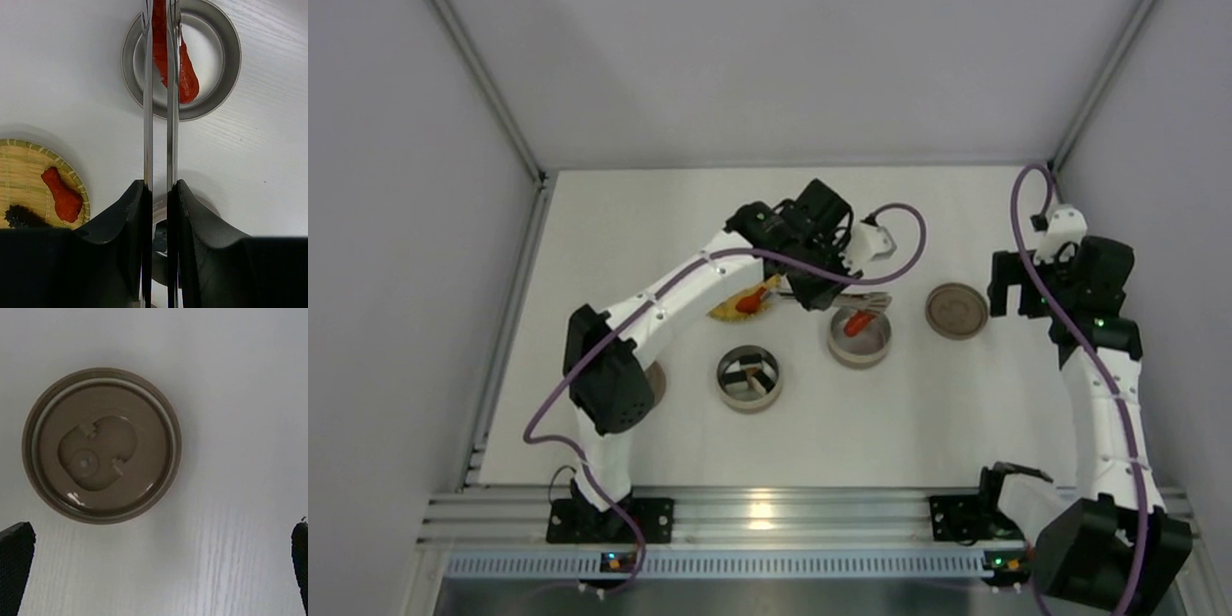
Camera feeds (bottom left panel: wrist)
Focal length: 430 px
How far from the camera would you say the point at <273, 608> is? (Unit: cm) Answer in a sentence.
From the lens, the point at <273, 608> is about 31.9 centimetres away.
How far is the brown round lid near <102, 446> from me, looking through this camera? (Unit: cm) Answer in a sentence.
Relative to the camera, the brown round lid near <102, 446> sits at a depth of 32.9 centimetres.
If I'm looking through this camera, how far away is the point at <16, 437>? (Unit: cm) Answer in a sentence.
The z-distance from the camera to the point at <16, 437> is 33.5 centimetres.
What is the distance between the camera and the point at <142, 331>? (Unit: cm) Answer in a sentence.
Relative to the camera, the point at <142, 331> sits at a depth of 34.8 centimetres.
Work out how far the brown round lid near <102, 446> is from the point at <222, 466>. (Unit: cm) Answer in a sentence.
A straight line from the brown round lid near <102, 446> to the point at <222, 466> would be 9.3 centimetres long.
